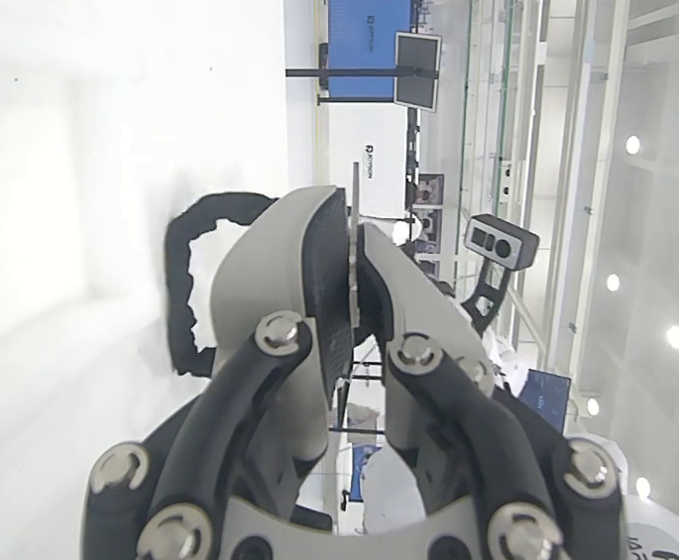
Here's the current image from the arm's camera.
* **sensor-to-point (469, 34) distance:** 5.3 m
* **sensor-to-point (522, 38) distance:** 5.1 m
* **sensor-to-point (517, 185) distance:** 6.0 m
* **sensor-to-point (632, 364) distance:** 5.3 m
